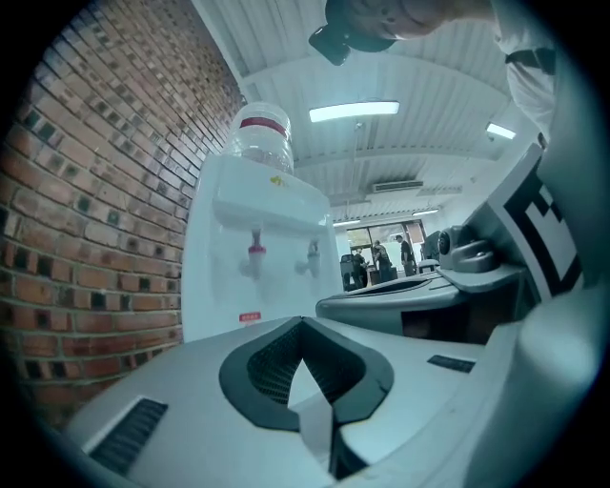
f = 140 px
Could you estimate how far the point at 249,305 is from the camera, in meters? It's roughly 0.195 meters from the lens.
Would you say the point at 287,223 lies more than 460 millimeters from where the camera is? No.
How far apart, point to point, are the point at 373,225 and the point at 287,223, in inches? I'd say 191.0 inches.
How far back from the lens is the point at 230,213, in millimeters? Close to 193 millimeters.
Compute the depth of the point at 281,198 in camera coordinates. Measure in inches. It's 9.9 inches away.
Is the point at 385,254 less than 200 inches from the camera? Yes.
